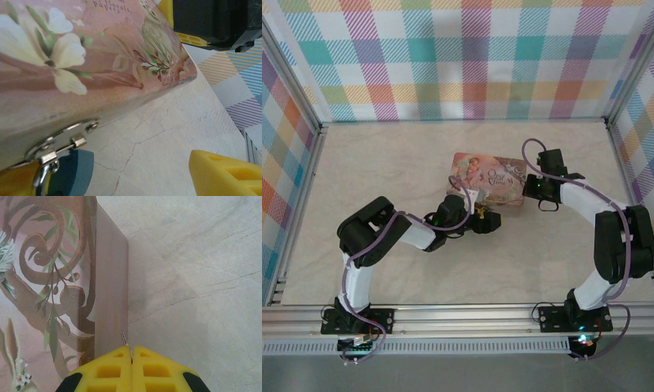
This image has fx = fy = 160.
Q: Estimate how far from the lens the padlock @ (77, 171) is. Reply in plain English.
A: The camera is separated from the padlock @ (77, 171) by 3.4 in.
Q: Estimate how far from the lens the spot at (132, 117) is. Reply in plain English.
A: The camera is separated from the spot at (132, 117) by 7.2 in.
Q: Estimate how far from the lens the spot at (176, 169) is. Reply in plain English.
A: The camera is separated from the spot at (176, 169) by 7.7 in.
Q: Estimate how far from the lens the spot at (94, 178) is. Reply in plain English.
A: The camera is separated from the spot at (94, 178) by 4.8 in.
